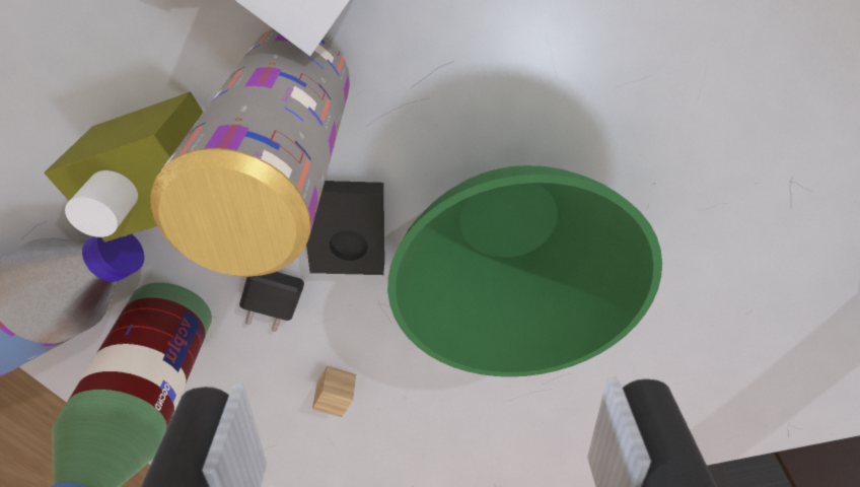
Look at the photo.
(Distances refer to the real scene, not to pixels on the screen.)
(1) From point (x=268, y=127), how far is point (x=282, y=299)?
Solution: about 20.4 centimeters
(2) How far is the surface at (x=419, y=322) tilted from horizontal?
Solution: about 70 degrees
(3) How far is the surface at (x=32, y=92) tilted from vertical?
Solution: about 90 degrees
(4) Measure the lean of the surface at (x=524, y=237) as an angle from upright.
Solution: about 90 degrees
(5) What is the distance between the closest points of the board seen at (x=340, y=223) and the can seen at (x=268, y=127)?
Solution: about 3.9 centimeters
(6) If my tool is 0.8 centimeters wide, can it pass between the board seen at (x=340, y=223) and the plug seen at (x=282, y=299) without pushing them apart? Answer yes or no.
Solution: yes
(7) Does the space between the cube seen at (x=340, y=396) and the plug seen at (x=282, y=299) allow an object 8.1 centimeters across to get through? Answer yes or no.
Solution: no
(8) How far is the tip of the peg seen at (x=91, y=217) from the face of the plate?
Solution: about 2.4 centimeters
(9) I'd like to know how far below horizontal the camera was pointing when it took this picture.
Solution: about 52 degrees
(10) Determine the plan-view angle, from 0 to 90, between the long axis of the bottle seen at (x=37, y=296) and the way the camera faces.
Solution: about 60 degrees
